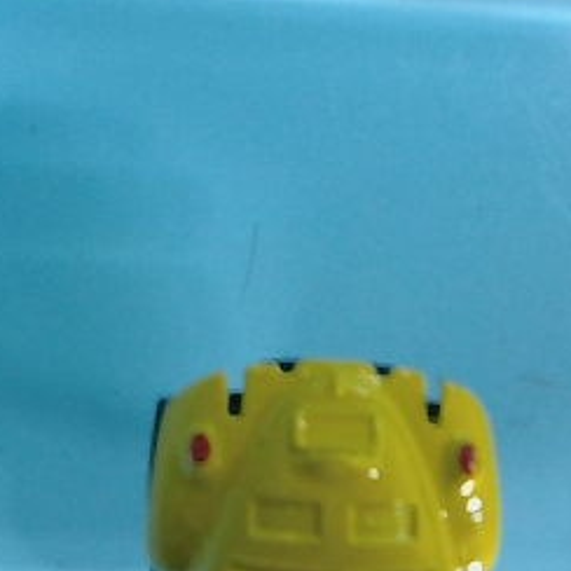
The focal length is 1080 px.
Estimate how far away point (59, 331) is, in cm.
22.2
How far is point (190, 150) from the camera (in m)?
0.211
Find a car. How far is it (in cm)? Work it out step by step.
Position in the image: (326, 525)
Opposite edges: (148, 541), (499, 541)
Span in pixels = 499 − 148 = 351 px
Physical span ≈ 4.6 cm
Distance = focal length × physical span / span in pixels = 1080 × 4.6 / 351 = 14.2 cm
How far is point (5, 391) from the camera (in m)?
0.226
